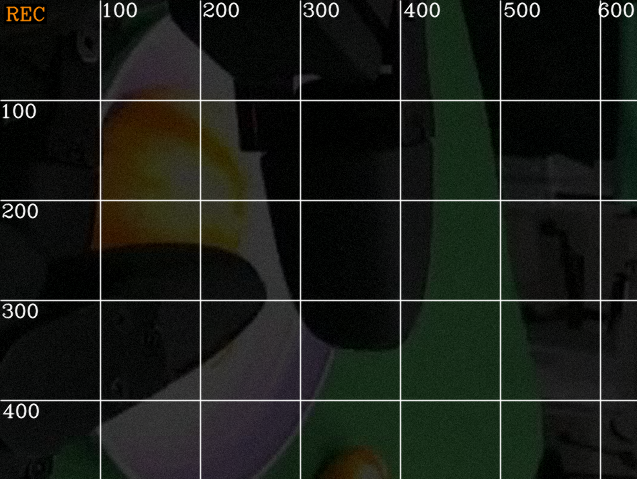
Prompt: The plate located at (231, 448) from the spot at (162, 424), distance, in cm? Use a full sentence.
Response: The 3D distance between the plate located at (231, 448) and the spot at (162, 424) comes to 4.0 cm.

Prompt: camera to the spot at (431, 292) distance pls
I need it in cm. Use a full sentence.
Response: The spot at (431, 292) has a depth from the camera of 63.2 cm.

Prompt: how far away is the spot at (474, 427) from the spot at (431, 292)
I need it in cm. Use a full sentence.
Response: A string stretched from the spot at (431, 292) to the spot at (474, 427) would measure 16.0 cm.

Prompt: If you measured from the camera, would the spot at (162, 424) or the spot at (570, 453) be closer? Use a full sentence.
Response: Between the spot at (162, 424) and the spot at (570, 453), the one closer to the camera is the spot at (162, 424).

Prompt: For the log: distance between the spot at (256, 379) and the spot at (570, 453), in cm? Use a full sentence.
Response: The spot at (570, 453) lies at a distance from the spot at (256, 379) of about 288.1 cm.

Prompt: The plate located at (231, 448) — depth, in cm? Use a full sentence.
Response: Judging by eye, the plate located at (231, 448) is 40.1 cm from the camera.

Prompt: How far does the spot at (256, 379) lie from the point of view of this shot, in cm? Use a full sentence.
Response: The spot at (256, 379) sits 42.7 cm from the camera.

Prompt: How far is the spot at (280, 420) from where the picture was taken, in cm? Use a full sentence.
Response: The z-distance from the camera to the spot at (280, 420) is 42.3 cm.

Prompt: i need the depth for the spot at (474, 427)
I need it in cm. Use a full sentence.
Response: The spot at (474, 427) is at a depth of 73.9 cm.

